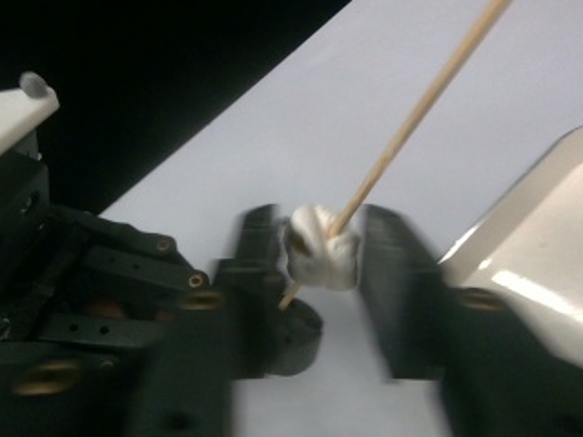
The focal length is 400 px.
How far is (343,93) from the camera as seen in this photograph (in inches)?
13.41

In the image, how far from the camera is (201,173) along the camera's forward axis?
37.0 centimetres

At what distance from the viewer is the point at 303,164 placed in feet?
1.014

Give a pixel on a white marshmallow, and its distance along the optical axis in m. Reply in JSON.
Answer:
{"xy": [323, 248], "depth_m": 0.090}

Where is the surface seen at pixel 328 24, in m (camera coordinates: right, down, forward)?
(0.041, -0.213, 0.434)

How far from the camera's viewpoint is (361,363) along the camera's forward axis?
197mm

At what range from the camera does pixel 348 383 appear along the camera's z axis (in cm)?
19.4

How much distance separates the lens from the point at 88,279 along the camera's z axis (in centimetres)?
14.4

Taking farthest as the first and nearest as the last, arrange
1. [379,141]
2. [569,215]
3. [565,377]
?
[379,141]
[569,215]
[565,377]

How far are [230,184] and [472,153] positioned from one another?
0.189 m

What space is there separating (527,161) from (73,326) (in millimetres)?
233

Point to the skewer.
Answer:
[414,117]

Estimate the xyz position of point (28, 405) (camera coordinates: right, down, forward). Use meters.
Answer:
(-0.034, 0.024, 0.050)

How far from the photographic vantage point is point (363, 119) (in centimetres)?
30.9

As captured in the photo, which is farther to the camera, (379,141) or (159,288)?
(379,141)

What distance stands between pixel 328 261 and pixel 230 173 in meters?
0.268

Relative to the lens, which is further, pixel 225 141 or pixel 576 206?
pixel 225 141

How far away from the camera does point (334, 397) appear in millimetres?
193

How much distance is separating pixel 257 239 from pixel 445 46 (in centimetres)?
29.9
